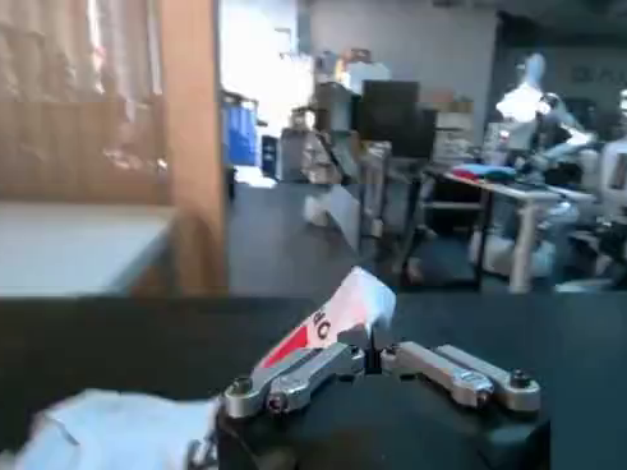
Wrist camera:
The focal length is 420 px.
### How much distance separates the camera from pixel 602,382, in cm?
43.4 cm

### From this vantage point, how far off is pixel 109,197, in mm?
1235 mm

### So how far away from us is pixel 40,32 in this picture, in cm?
115.5 cm

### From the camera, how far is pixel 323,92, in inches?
125.3 in

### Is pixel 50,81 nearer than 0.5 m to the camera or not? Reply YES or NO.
NO

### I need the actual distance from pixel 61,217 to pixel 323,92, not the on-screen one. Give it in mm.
2468 mm

